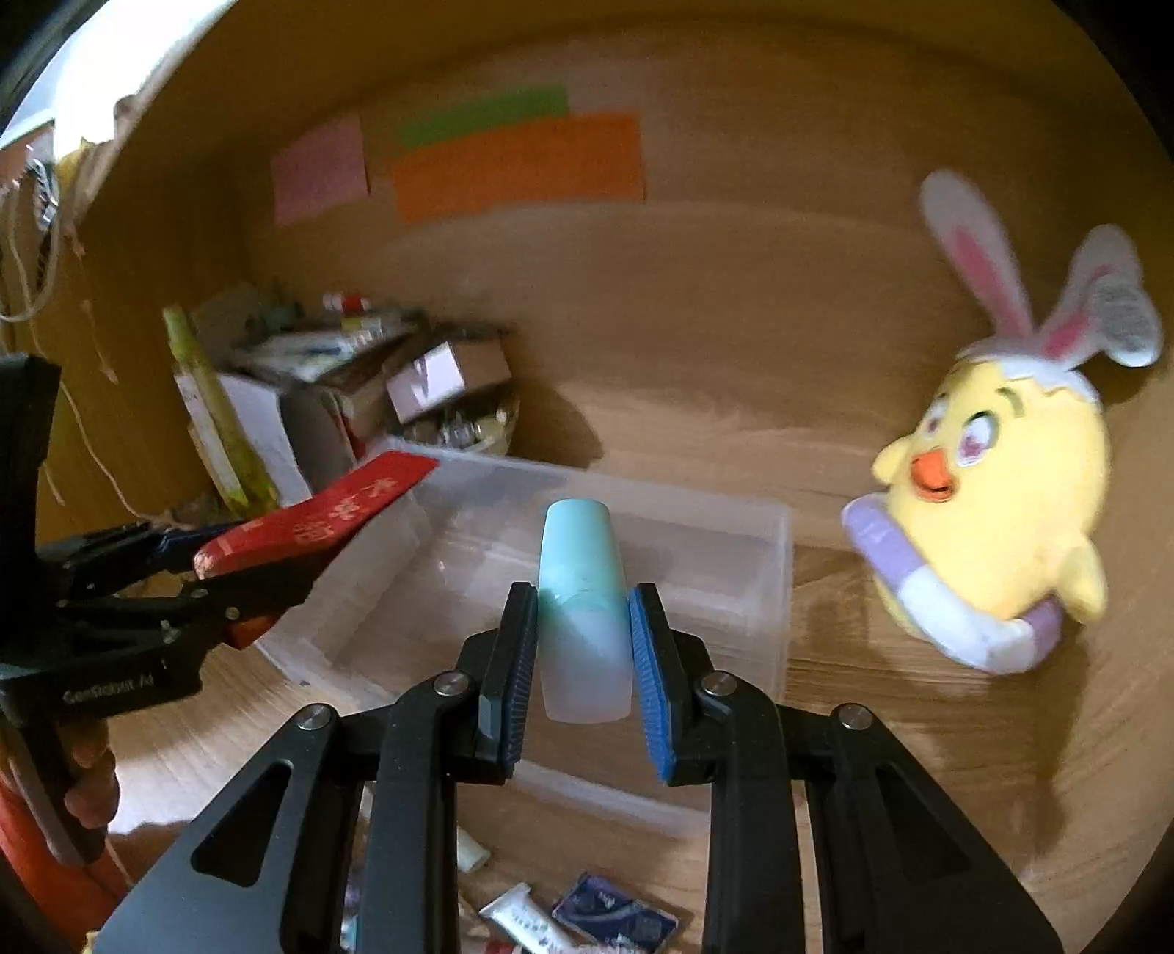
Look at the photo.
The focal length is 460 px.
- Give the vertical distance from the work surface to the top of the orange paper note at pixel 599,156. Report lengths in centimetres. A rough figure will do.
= 26
